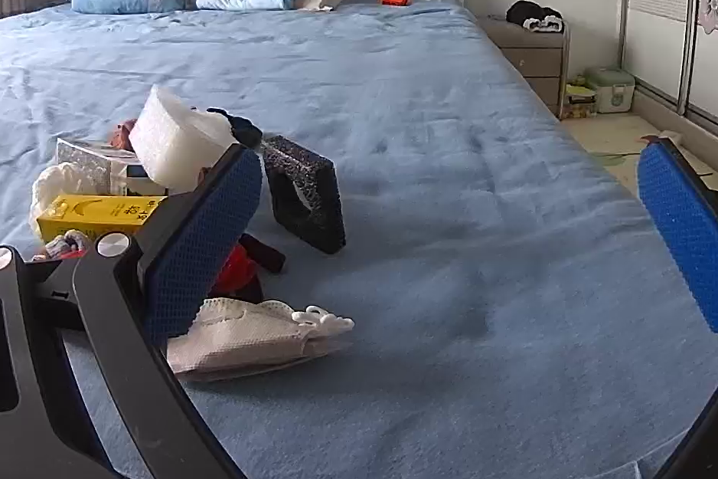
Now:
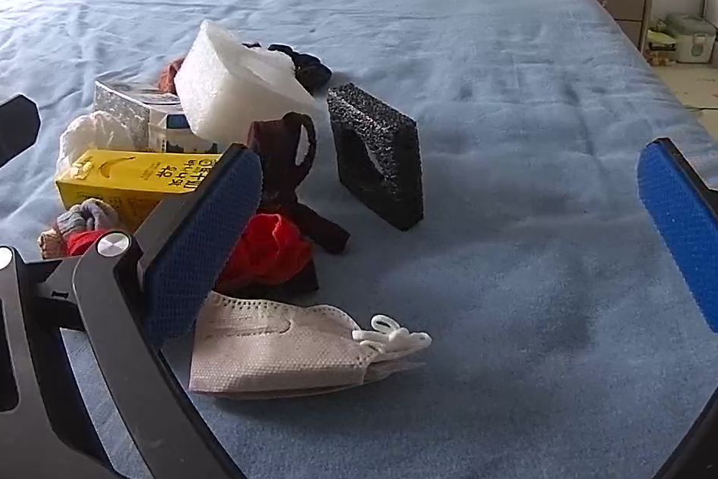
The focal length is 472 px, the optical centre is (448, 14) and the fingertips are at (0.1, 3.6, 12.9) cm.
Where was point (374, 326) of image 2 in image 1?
[308, 312]
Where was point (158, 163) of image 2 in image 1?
[123, 204]
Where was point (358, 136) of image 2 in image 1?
[288, 176]
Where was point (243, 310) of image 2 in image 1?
[207, 306]
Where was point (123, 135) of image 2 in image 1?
[88, 184]
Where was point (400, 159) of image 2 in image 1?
[323, 194]
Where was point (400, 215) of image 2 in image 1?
[326, 241]
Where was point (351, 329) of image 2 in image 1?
[291, 313]
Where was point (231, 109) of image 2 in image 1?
[182, 159]
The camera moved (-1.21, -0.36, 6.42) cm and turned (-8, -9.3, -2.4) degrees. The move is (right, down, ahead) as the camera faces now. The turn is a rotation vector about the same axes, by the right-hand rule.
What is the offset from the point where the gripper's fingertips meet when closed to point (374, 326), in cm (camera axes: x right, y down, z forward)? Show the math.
Same point in image 1: (308, 312)
Lens distortion: too large to triangulate
Estimated depth ≈ 14.6 cm
Right of the camera ≈ -2.7 cm
Down from the camera ≈ 11.6 cm
Offset = (right, down, depth) - fingertips = (-2.7, 11.6, 14.6) - (0.1, 3.6, 12.9) = (-2.8, 8.0, 1.7) cm
Between the fingers? no
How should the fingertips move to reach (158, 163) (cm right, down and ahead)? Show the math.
Same point in image 1: (123, 204)
Lens distortion: too large to triangulate
Estimated depth ≈ 22.1 cm
Right of the camera ≈ -16.5 cm
Down from the camera ≈ 8.5 cm
Offset = (right, down, depth) - fingertips = (-16.5, 8.5, 22.1) - (0.1, 3.6, 12.9) = (-16.6, 4.9, 9.2) cm
Between the fingers? no
